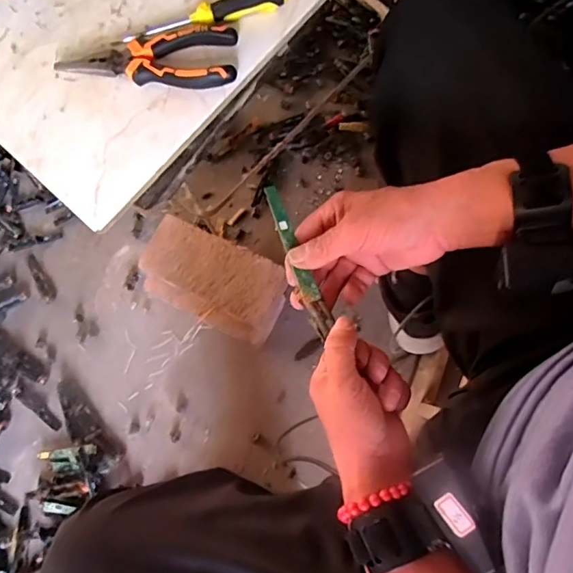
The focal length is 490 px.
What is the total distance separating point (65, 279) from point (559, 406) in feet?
2.54

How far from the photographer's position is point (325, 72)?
89.1cm

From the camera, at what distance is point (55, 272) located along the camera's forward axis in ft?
2.78

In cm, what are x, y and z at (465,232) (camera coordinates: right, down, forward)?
(13.1, -4.0, 36.6)

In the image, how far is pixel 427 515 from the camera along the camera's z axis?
12.18 inches

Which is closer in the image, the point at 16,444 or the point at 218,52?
the point at 218,52

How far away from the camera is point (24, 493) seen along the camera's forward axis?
2.495 feet

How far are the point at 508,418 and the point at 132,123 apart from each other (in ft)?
1.22

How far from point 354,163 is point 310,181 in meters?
0.08

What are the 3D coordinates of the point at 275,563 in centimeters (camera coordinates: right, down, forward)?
(-0.7, 18.6, 32.8)

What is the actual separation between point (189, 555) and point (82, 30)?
0.44m

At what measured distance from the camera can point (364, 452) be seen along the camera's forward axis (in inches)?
13.12

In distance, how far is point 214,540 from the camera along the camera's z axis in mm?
333

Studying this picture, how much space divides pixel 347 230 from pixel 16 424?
0.70m

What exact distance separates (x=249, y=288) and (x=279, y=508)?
409 mm

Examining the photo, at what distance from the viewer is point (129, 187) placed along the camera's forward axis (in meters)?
0.41

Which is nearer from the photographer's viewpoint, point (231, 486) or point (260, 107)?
point (231, 486)

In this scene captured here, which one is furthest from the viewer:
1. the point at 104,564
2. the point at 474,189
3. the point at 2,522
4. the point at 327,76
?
the point at 327,76

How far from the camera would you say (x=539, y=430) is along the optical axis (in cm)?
29.8

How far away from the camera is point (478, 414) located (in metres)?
0.41

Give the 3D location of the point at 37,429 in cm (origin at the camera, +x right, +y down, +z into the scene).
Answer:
(-40.9, 23.5, 79.1)

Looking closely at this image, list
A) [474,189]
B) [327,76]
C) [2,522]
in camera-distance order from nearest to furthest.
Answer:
[474,189] < [2,522] < [327,76]

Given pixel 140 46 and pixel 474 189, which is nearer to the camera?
pixel 474 189
